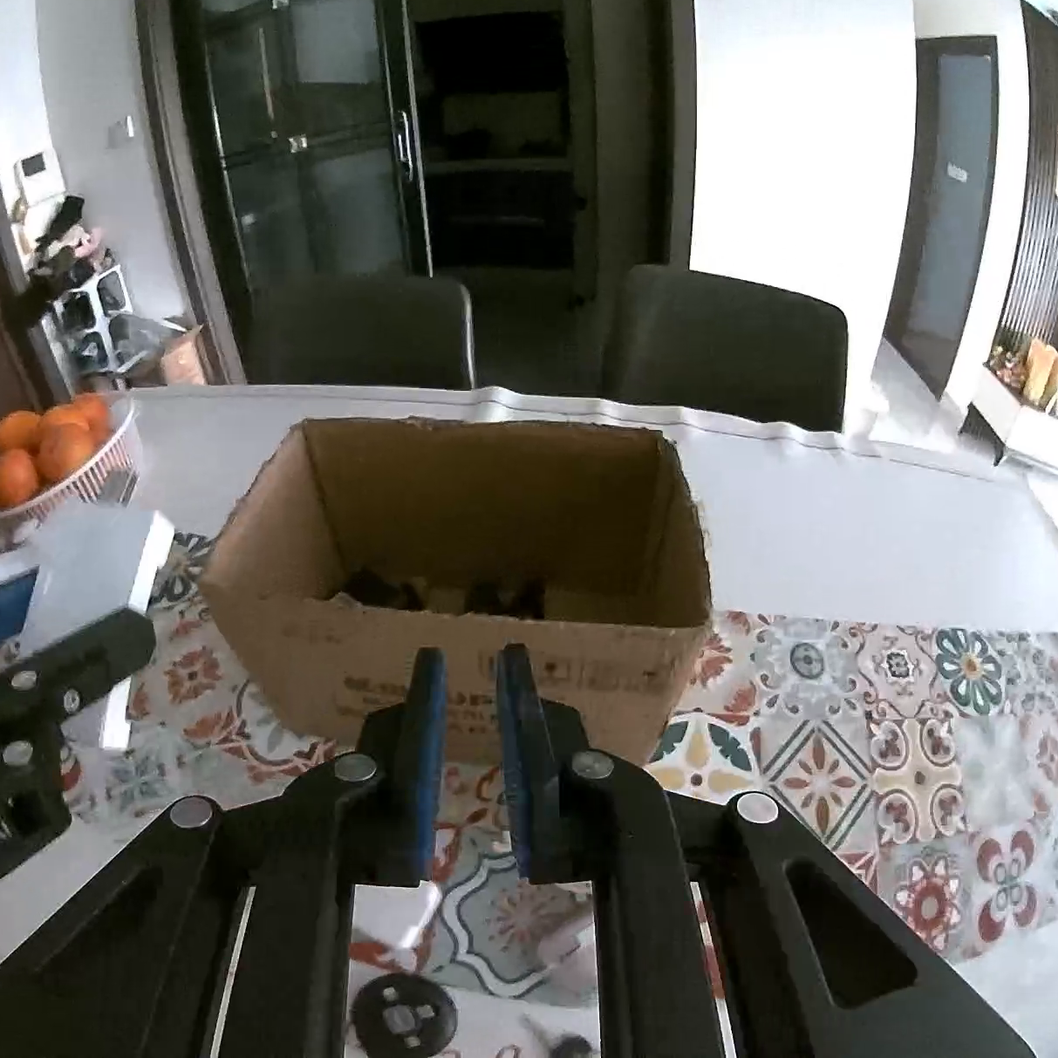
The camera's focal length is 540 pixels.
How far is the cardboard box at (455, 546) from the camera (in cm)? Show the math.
True size ≈ 20.2 cm
Edges: (452, 759), (457, 423)
Size in pixels = √((457 − 452)² + (759 − 423)²) = 336 px
Distance = focal length × true size / size in pixels = 540 × 20.2 / 336 = 32.5 cm
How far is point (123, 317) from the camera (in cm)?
153.5
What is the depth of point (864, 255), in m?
0.988
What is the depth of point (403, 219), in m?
1.362
